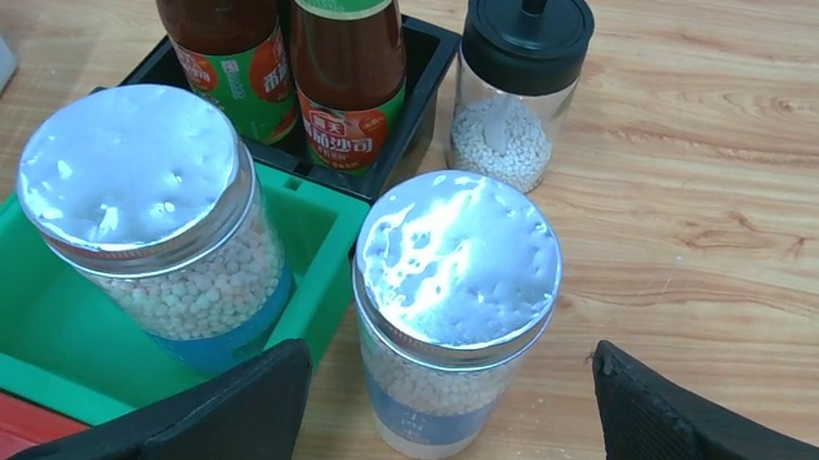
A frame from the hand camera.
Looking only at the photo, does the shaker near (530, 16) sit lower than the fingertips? Nope.
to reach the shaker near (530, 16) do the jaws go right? yep
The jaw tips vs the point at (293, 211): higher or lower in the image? In the image, the jaw tips appear lower than the point at (293, 211).
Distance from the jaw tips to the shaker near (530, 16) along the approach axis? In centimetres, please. Still 18.2 centimetres.
